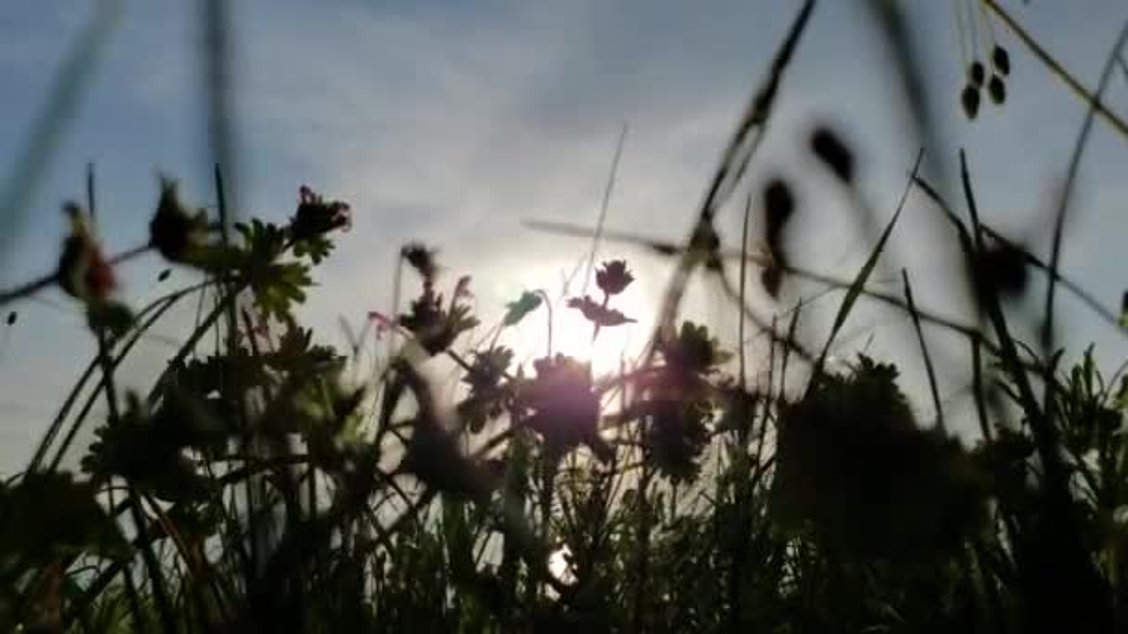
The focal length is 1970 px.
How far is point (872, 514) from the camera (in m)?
0.248
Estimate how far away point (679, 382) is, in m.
0.382
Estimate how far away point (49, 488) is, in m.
0.334
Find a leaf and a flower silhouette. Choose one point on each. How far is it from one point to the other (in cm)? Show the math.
Leaf: at (858, 286), depth: about 34.7 cm
Flower silhouette: at (564, 406), depth: about 36.4 cm
Gap across the image: about 5.6 cm
Depth gap = 36.4 - 34.7 = 1.7 cm
Distance = sqrt(gap across the image^2 + depth gap^2) = sqrt(5.6^2 + 1.7^2) = 5.9 cm
